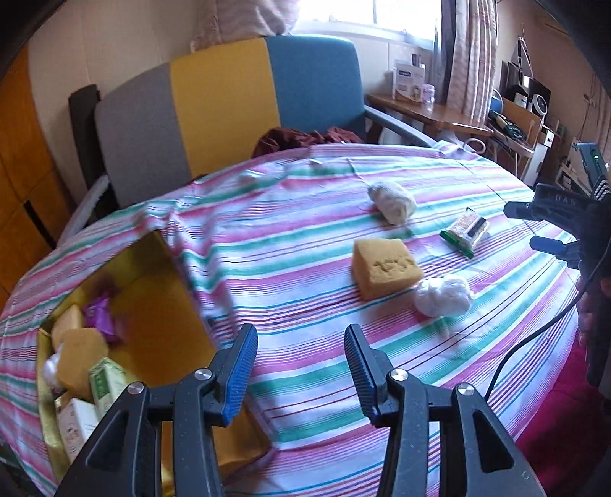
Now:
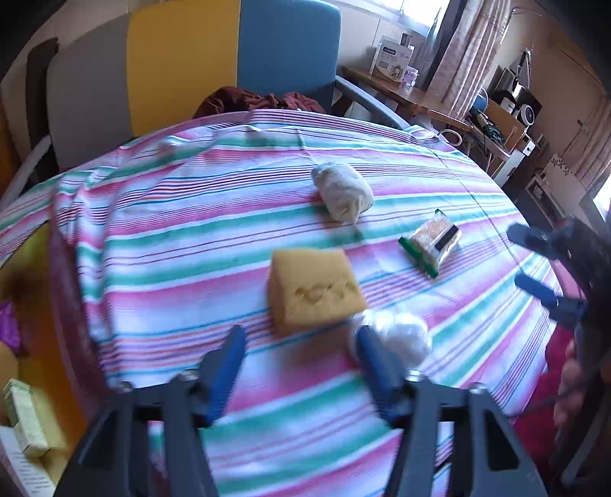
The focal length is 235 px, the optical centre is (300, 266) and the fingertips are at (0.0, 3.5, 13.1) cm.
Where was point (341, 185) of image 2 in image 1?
[391, 196]
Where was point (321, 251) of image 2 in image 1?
[386, 240]
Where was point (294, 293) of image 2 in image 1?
[373, 265]
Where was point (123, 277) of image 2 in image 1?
[235, 270]
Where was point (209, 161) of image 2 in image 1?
[287, 188]
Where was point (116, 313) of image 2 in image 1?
[234, 294]
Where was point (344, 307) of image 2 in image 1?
[408, 273]
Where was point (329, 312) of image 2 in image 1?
[398, 276]
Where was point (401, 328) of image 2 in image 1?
[449, 282]
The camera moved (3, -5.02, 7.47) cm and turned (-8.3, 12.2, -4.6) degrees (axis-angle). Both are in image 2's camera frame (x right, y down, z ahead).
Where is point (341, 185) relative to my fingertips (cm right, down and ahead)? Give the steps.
In image 1: (391, 196)
Lens distortion: too large to triangulate
Depth: about 23.3 cm
Right of the camera: about 4.2 cm
Down from the camera: about -8.4 cm
Offset = (right, down, depth) - fingertips = (4.2, -8.4, 23.3) - (0.0, 3.5, 13.1) = (4.2, -11.9, 10.2) cm
Between the fingers? no
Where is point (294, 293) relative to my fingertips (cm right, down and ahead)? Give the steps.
In image 1: (373, 265)
Lens distortion: small
Without the rotation = (373, 265) rotated by (8.3, -12.2, 4.6) degrees = (322, 235)
Disparity in y = 235 - 293 = -58 px
Pixels from centre = 235 - 266 = -31 px
Depth = (focal length * move down - pixels from centre * move ahead) / disparity = (235 * (-5.02) - (-31) * 7.47) / (-58) = (-1179.7 - (-231.57)) / (-58) = -948.13 / (-58) = 16.3 cm
Right of the camera = (x - centre x) * depth / focal length = (294 - 300) * 16.3 / 235 = -0.4 cm
Down from the camera = (y - centre y) * depth / focal length = (293 - 266) * 16.3 / 235 = 1.9 cm
Offset = (right, down, depth) - fingertips = (-0.4, 1.9, 16.3) - (0.0, 3.5, 13.1) = (-0.4, -1.6, 3.2) cm
Between the fingers? no
